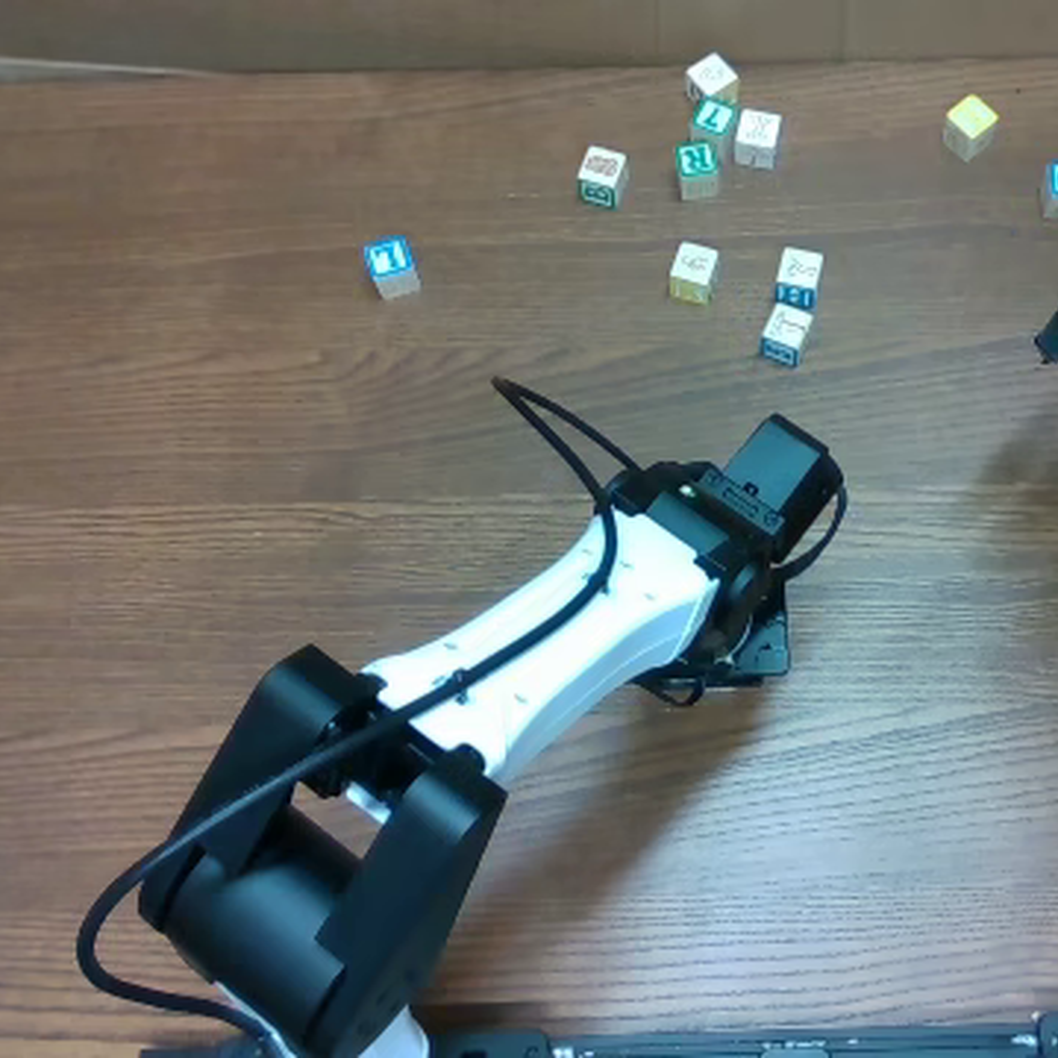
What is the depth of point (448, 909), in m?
0.472
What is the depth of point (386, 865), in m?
0.442
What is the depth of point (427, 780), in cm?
44.3
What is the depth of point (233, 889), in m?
0.461
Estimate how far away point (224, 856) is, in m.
0.458
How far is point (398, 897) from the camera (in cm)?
44.1
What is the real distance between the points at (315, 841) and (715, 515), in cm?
23.5
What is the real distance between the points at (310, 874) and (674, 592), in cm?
18.9
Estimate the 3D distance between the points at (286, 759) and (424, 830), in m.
0.055
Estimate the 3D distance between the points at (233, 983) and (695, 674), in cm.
36.6
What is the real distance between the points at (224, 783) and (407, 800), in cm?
6.9
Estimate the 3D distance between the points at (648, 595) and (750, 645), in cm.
23.3
